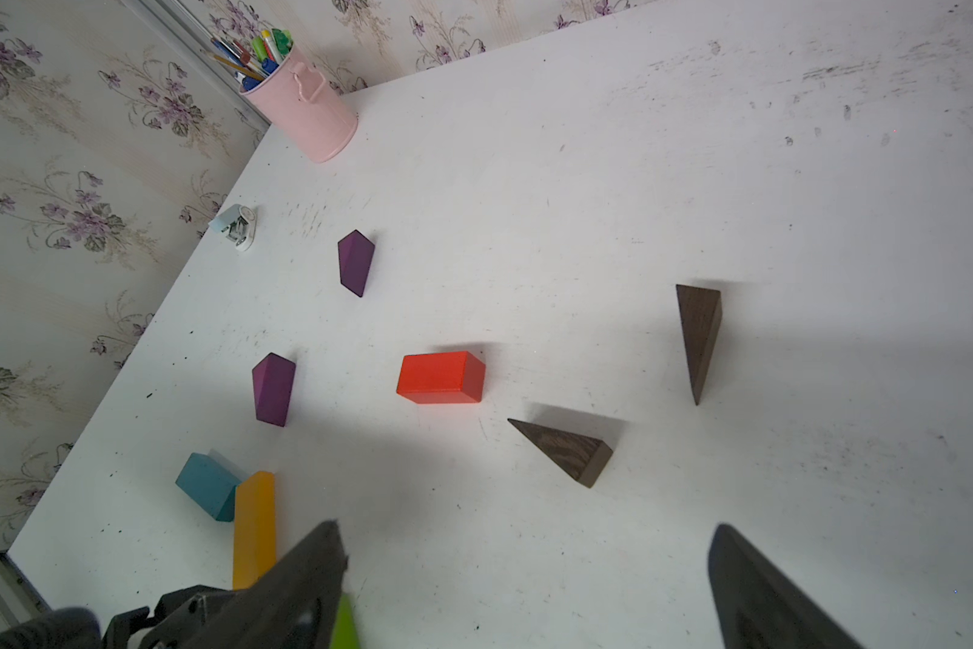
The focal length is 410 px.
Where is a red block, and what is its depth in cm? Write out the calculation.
Pixel: (444, 376)
Edges: (399, 378), (484, 376)
Apparent size = √((484 - 399)² + (378 - 376)²) = 85 px
Physical size ≈ 6.6 cm
Distance = focal length · physical size / apparent size = 410 · 6.6 / 85 = 31.8 cm
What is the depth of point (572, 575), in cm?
23.6
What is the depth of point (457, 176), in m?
0.449
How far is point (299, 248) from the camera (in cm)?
52.2
